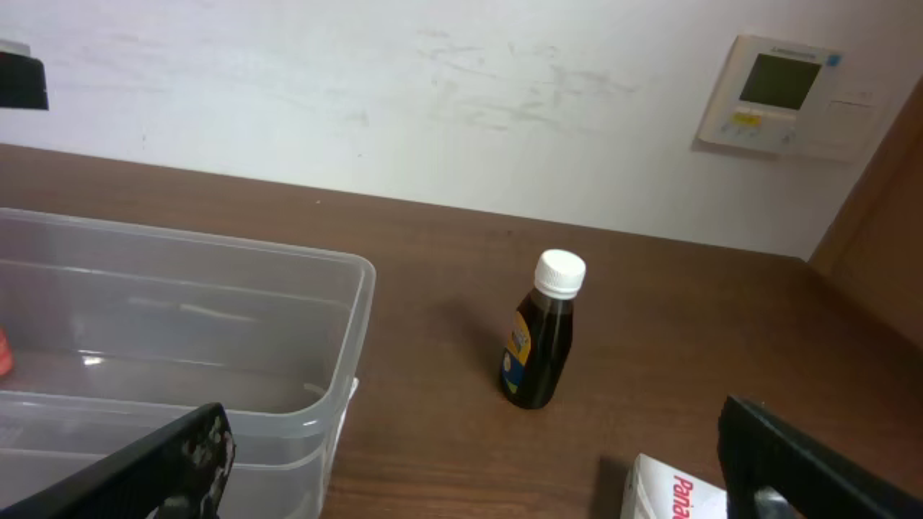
Question: Suppose a hand presses on the camera-view left side of the white cap seen at (x=563, y=267) and shoves it sideways; will the white cap seen at (x=563, y=267) go toward the gripper or away from the gripper?
Answer: away from the gripper

Question: Taking the top-left corner as the origin, which would have the maximum y pixel coordinate, the dark bottle seen at (x=537, y=352) or the white cap seen at (x=563, y=267)?
Answer: the dark bottle

Question: If a left-to-right scan line sweeps across the photo, does it pass the gripper before or after the dark bottle seen at (x=537, y=352)?
Answer: before

Question: If a vertical line through the gripper splits the frame and I delete the piece lacking the dark bottle seen at (x=537, y=352), is it the right or left piece that gets deleted?
Answer: left

Question: Shifting the gripper to the camera's left: is that moving closer to the white cap seen at (x=563, y=267)?
Answer: no

